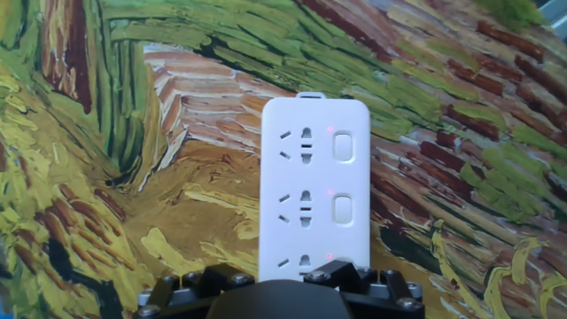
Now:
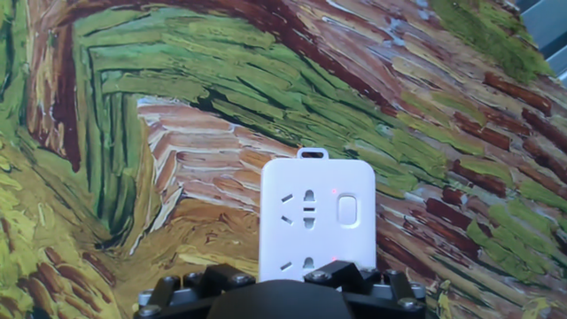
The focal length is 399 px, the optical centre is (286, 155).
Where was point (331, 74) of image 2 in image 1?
[328, 22]
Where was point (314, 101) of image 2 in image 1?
[312, 48]
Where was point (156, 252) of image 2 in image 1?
[163, 190]
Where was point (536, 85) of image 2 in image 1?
[529, 33]
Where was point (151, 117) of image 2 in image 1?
[156, 63]
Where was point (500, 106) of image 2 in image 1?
[493, 53]
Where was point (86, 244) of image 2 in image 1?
[97, 181]
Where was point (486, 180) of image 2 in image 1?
[479, 124]
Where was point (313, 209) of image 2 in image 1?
[310, 146]
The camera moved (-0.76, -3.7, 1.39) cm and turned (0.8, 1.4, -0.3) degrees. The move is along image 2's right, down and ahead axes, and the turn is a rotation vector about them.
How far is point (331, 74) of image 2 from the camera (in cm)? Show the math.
Same point in image 1: (328, 22)
Lens distortion: small
Without the rotation = (328, 22) rotated by (-0.8, -1.4, 0.3) degrees = (319, 29)
Disparity in y = 29 - 74 = -45 px
Pixels from centre = 29 - 155 = -126 px
Depth = (focal length · move down - pixels from centre · move ahead) / disparity = (399 · (-3.7) - (-126) · 1.39) / (-45) = (-1476.3 - (-175.14)) / (-45) = -1301.16 / (-45) = 28.9 cm
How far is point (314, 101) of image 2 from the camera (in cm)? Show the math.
Same point in image 1: (312, 48)
Lens distortion: small
Without the rotation = (312, 48) rotated by (-0.8, -1.4, 0.3) degrees = (303, 54)
Disparity in y = 54 - 101 = -47 px
Pixels from centre = 54 - 155 = -101 px
Depth = (focal length · move down - pixels from centre · move ahead) / disparity = (399 · (-3.7) - (-101) · 1.39) / (-47) = (-1476.3 - (-140.39)) / (-47) = -1335.91 / (-47) = 28.4 cm
